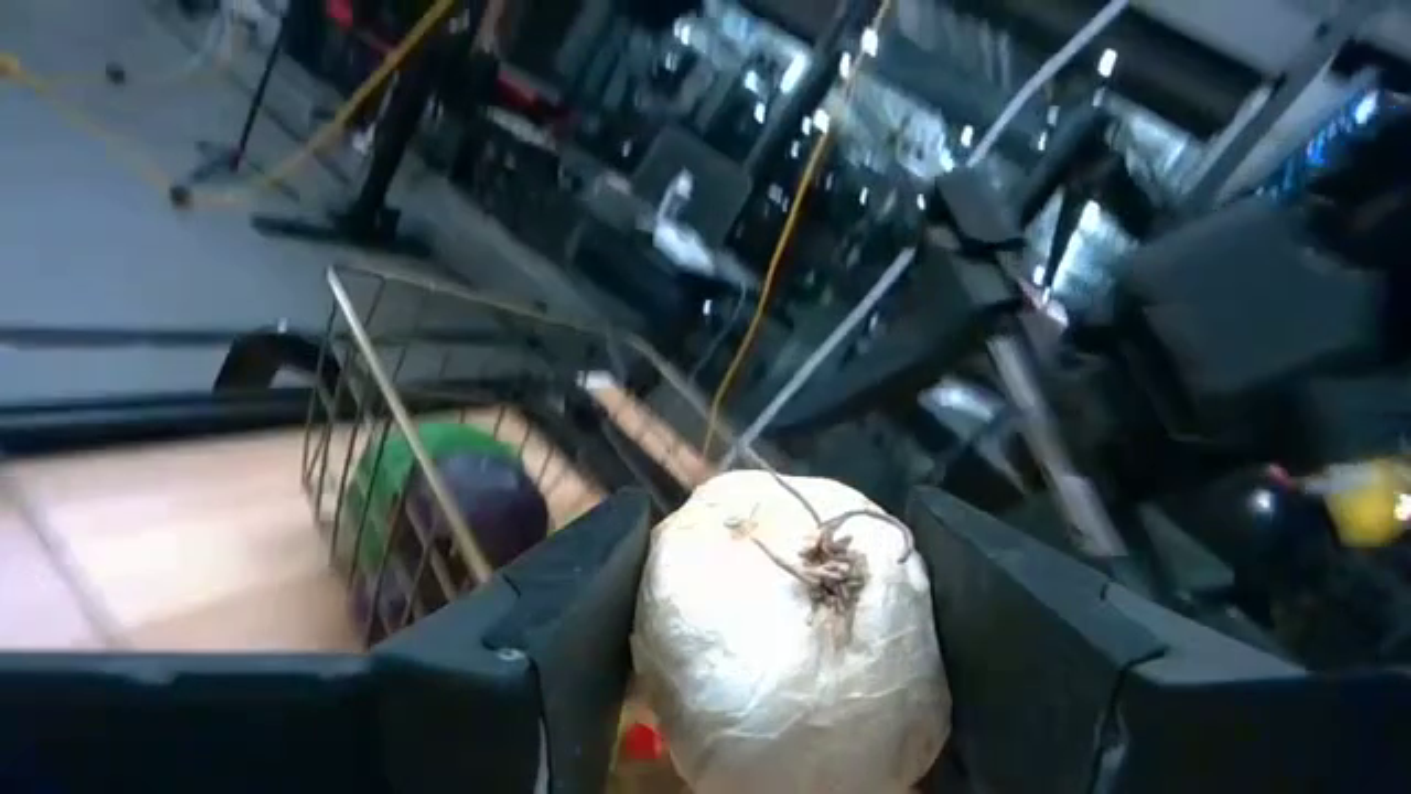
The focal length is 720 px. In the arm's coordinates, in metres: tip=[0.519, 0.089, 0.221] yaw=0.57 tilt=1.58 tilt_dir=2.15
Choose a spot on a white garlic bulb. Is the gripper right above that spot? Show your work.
White garlic bulb: pixel (796, 629)
Spot straight below the gripper: (778, 528)
Error right in the picture: about 0.003 m
Error up in the picture: about -0.020 m
Picture right, in the arm's axes = (cos(yaw), sin(yaw)) = (cos(0.57), sin(0.57)) = (0.842, 0.540)
Picture up, in the arm's axes = (-sin(yaw), cos(yaw)) = (-0.540, 0.842)
Move = error right * picture right + error up * picture up = 0.003 * (0.842, 0.540) + (-0.020) * (-0.540, 0.842) = (0.013, -0.015) m
New position = tip + move = (0.519, 0.089) + (0.013, -0.015) = (0.532, 0.074) m
Length of the move = sqrt(0.013^2 + (-0.015)^2) = 0.01985 m
Lined up (within 0.02 m)? 0.01985 < 0.02, so yes
